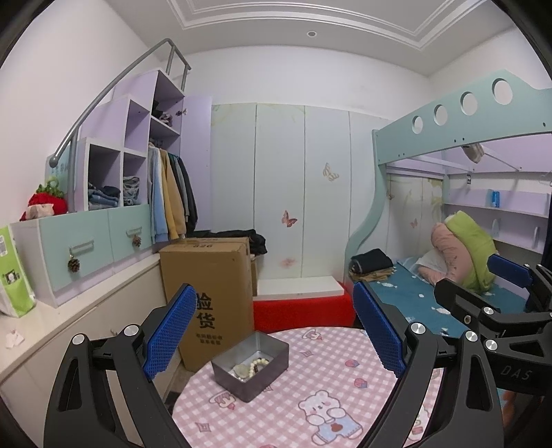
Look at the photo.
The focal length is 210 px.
> How far does the camera sit from pixel 295,158?
[A] 3.16 metres
[B] 1.64 metres
[C] 0.85 metres
B
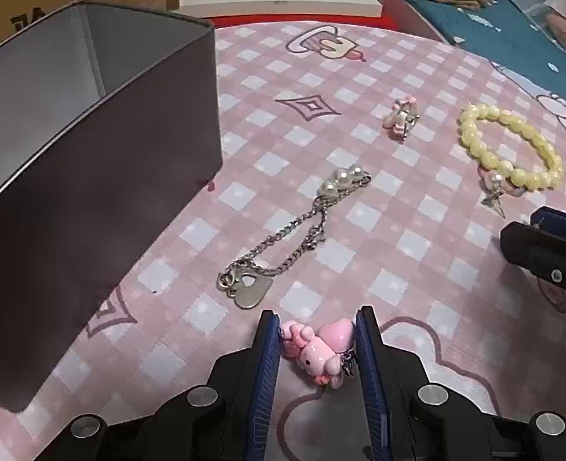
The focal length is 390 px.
> How far does the camera sit from pixel 264,416?
[A] 0.09 metres
[B] 0.06 metres
A
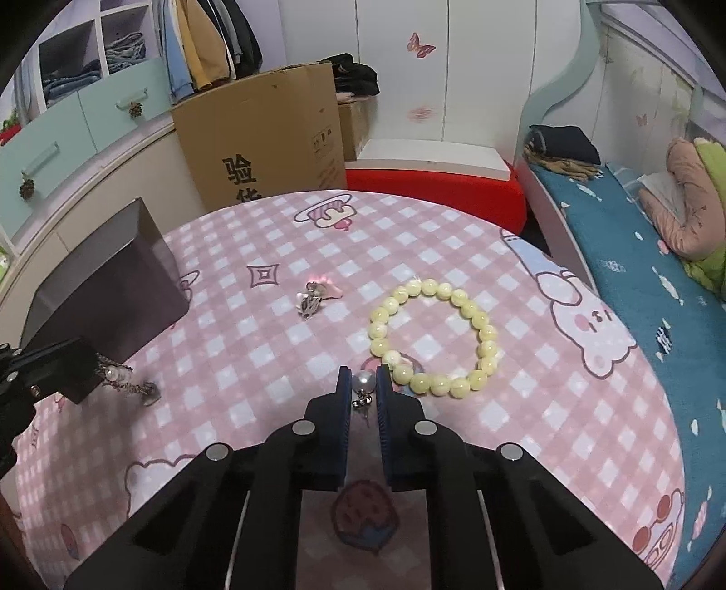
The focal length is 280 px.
> How far does the camera sit from pixel 278,302?
[A] 0.27 metres
[B] 0.17 metres
B
